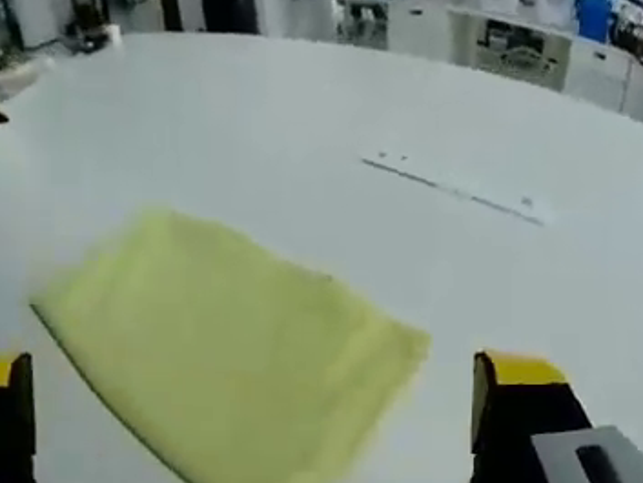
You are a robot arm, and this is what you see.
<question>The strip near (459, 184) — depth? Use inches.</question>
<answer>I'd say 20.5 inches.</answer>
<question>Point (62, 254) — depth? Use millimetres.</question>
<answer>Close to 407 millimetres.</answer>
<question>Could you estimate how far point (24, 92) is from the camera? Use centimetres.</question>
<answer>About 97.8 centimetres.</answer>
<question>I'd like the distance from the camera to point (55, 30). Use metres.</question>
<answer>Depth: 4.300 metres.</answer>
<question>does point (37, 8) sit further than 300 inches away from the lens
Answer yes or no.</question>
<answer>no</answer>
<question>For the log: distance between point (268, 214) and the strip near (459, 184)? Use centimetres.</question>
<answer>Roughly 27.1 centimetres in a straight line.</answer>
